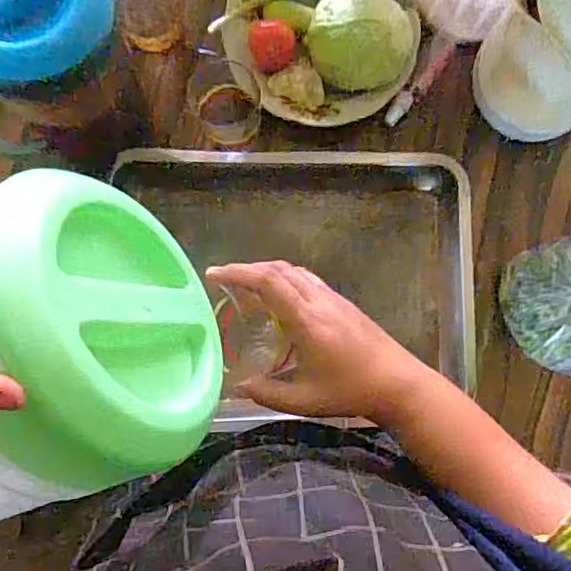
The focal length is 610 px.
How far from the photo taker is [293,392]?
1.280ft

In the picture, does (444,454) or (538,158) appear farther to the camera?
(538,158)

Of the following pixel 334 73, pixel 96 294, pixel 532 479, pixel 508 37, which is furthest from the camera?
pixel 334 73

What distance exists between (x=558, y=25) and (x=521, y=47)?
0.037m

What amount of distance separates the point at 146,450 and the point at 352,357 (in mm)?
140

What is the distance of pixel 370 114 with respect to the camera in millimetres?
663

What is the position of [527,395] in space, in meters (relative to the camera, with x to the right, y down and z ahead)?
(0.276, 0.126, 0.662)

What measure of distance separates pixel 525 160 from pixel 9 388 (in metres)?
0.610

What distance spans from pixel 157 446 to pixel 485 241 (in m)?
0.497

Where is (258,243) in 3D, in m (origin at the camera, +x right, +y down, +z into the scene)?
(-0.028, -0.047, 0.694)

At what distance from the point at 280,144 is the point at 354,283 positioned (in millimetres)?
176

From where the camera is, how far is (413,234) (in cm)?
67.3

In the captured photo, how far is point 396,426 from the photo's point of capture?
37.4 cm

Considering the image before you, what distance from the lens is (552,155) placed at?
2.222 feet

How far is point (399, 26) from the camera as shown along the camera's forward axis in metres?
0.618

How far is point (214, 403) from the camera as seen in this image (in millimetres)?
334

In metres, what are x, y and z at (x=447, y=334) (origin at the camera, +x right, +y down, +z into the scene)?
(0.178, 0.054, 0.644)

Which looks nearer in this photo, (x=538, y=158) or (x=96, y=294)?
(x=96, y=294)

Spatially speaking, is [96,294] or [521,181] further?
[521,181]

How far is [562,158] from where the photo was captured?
2.223 ft

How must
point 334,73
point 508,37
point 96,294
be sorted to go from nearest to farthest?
1. point 96,294
2. point 508,37
3. point 334,73

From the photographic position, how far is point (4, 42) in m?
0.460

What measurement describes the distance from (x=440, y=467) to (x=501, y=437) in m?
0.048
